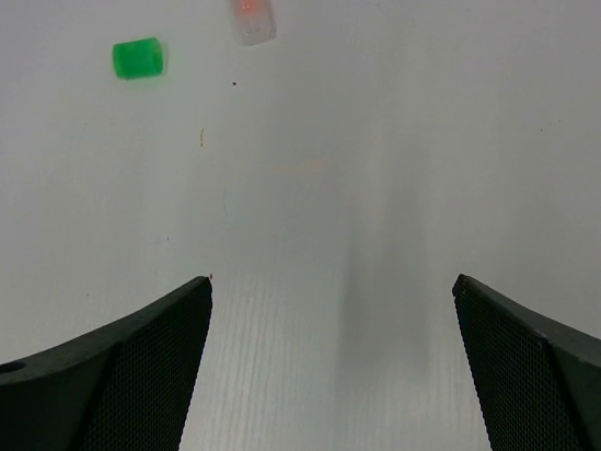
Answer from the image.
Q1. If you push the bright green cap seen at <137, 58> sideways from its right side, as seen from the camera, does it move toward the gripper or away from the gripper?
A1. Away from the gripper

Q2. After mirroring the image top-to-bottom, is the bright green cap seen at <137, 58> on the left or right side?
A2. Left

